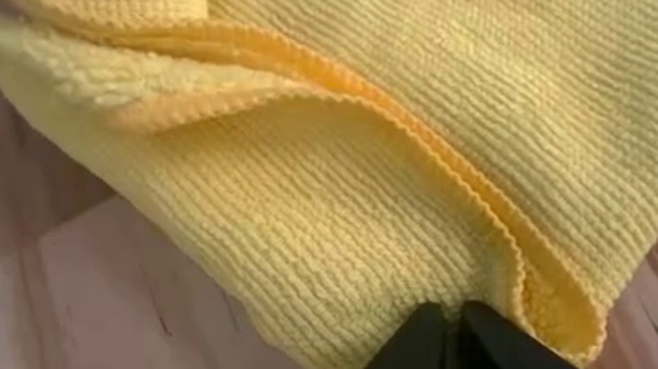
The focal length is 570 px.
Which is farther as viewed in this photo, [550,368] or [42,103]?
[42,103]

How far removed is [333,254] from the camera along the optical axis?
4.20 inches

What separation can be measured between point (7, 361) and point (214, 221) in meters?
0.06

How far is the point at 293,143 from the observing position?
116 millimetres

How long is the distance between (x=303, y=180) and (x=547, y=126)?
0.05m

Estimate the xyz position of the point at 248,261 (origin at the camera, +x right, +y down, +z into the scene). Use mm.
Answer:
(-15, 15, 109)

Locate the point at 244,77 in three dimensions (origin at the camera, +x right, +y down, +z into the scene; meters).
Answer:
(-0.016, -0.021, 0.119)

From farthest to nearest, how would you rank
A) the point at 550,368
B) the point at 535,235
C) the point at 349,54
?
the point at 349,54 → the point at 535,235 → the point at 550,368

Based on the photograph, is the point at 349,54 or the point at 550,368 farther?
the point at 349,54

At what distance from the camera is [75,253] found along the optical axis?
5.36 inches

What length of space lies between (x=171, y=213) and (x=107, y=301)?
3.1cm

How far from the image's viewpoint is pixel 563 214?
9.9 cm

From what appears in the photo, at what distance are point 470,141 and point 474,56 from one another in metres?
0.02

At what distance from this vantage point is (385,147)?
0.11 meters

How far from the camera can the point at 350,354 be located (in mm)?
103

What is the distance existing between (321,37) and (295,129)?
22 mm

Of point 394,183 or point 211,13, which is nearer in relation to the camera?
point 394,183

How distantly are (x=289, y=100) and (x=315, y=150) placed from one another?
1.1 cm

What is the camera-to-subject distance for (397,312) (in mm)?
103

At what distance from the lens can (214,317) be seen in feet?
0.40

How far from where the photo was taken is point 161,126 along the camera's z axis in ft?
0.38

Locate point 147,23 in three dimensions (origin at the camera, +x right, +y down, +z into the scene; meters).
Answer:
(-0.036, -0.032, 0.123)

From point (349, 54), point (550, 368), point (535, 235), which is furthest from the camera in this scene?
point (349, 54)
